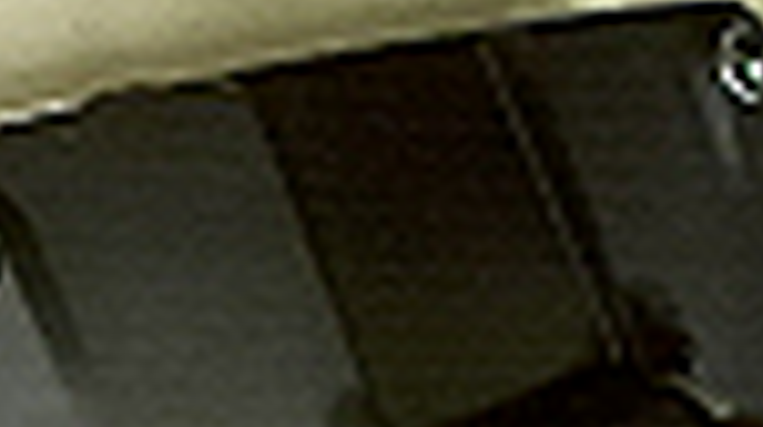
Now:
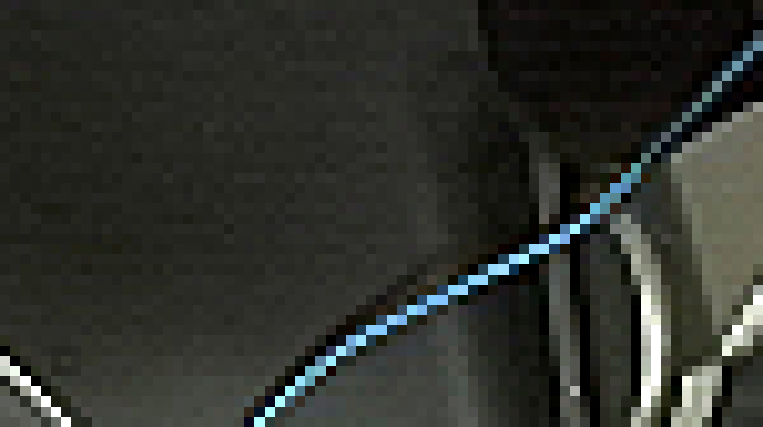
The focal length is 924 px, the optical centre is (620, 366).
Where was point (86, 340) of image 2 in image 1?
out of view
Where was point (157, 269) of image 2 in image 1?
out of view
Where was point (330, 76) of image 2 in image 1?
out of view
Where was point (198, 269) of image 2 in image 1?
out of view
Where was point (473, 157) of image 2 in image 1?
out of view
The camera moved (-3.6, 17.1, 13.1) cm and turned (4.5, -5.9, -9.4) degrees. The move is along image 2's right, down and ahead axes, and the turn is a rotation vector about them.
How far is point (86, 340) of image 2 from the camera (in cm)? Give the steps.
In image 1: out of view, so can't triangulate
Depth: about 32.5 cm
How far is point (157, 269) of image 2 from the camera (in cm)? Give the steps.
In image 1: out of view, so can't triangulate
Depth: about 33.7 cm
